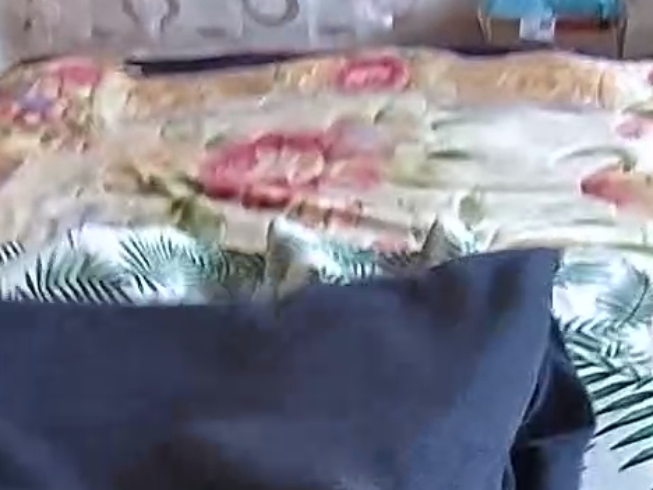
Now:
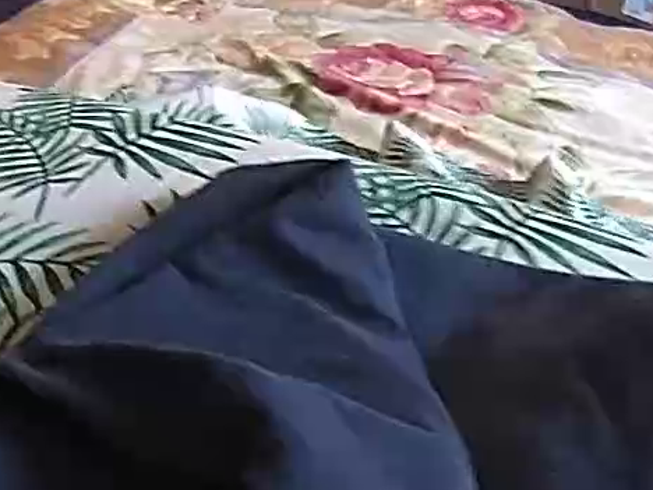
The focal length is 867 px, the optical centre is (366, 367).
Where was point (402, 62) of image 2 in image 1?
[291, 147]
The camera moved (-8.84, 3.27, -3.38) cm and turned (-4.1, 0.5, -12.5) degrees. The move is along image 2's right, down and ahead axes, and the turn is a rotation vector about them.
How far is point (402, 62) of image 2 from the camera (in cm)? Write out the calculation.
In image 1: (291, 147)
Lens distortion: too large to triangulate
Depth: about 120.3 cm
